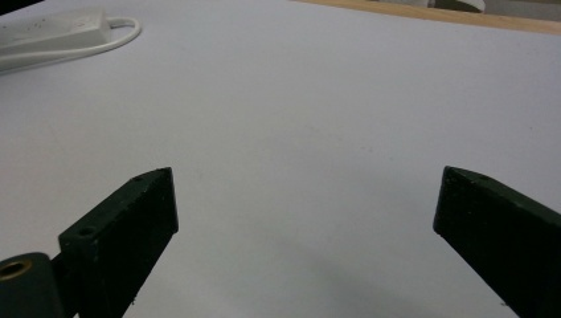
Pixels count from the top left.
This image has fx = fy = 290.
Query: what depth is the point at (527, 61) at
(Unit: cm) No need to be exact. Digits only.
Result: 26
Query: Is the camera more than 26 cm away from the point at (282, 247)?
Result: nope
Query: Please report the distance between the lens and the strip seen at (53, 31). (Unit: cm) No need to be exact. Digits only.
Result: 33
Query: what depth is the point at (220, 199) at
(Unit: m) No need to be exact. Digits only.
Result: 0.18
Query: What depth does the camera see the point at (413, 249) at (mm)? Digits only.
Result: 148
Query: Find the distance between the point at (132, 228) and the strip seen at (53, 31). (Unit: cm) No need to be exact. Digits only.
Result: 39
